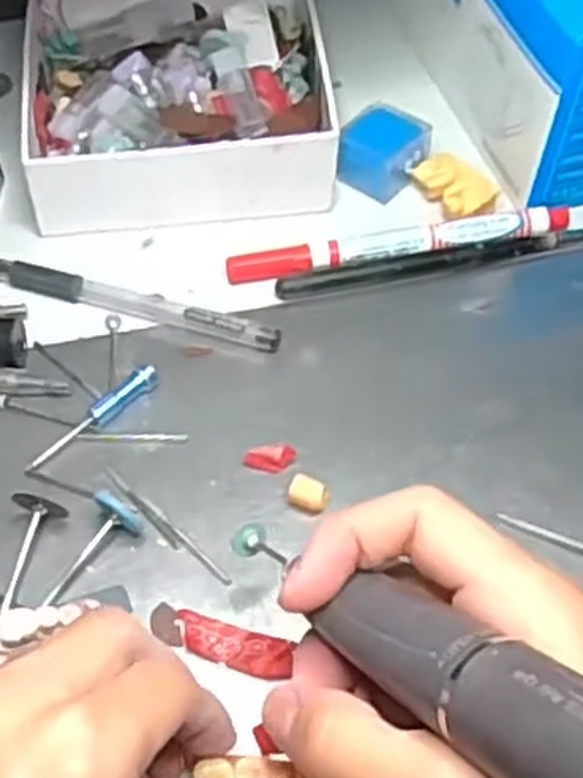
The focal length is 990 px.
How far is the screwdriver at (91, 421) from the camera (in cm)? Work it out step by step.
Edges: (27, 472), (155, 370)
True size across the line of sight ≈ 5.9 cm
Apparent size = √((155 − 27)² + (472 − 370)²) = 164 px
Depth = focal length × true size / apparent size = 990 × 5.9 / 164 = 35.6 cm
